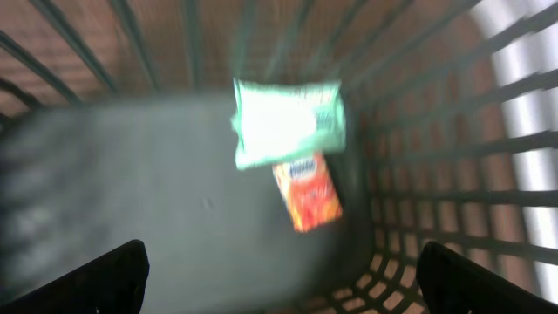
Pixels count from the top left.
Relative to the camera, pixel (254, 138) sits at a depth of 11.7 inches.
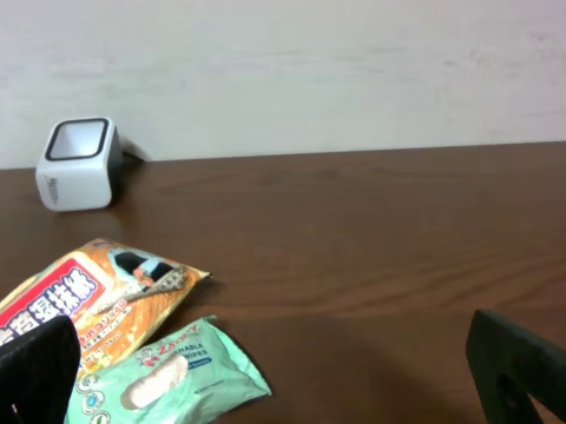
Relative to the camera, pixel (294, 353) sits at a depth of 11.0 inches.
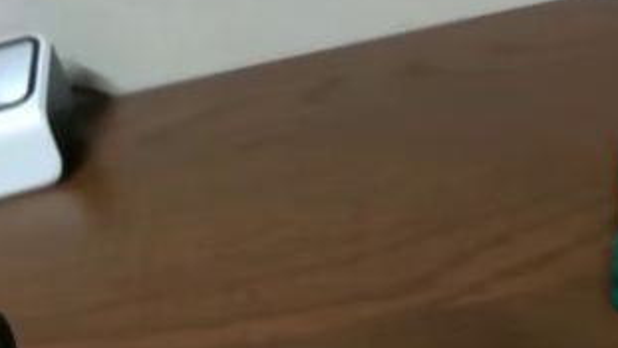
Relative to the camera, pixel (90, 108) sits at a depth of 24.6 inches.
